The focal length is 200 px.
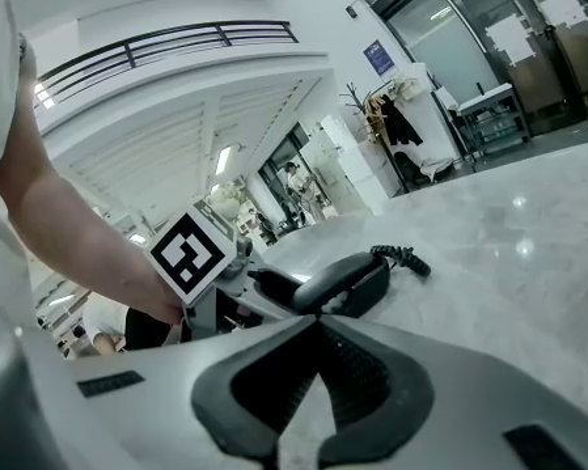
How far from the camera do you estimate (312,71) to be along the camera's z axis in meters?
2.183

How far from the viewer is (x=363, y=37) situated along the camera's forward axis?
1.730m

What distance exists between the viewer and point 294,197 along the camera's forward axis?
143.79 inches

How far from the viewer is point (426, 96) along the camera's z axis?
1.685 m

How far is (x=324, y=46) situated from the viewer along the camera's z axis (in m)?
2.129

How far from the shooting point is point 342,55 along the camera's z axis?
2.060 m

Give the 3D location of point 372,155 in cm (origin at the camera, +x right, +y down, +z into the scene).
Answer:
(108.2, -111.0, 246.4)

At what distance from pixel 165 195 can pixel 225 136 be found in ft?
5.747

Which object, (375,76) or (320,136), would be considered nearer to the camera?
(375,76)

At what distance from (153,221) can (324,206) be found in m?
3.804

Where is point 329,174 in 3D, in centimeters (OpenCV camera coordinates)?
(57.0, -98.9, 310.5)

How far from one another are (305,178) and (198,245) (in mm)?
3444

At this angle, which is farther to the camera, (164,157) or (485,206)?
(164,157)

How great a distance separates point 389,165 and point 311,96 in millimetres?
1746

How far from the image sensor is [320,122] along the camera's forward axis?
2.968 m

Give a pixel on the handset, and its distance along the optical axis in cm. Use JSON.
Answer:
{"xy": [341, 279], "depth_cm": 19.5}

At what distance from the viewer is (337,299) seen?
0.203 metres

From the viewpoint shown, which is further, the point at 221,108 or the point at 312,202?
the point at 312,202
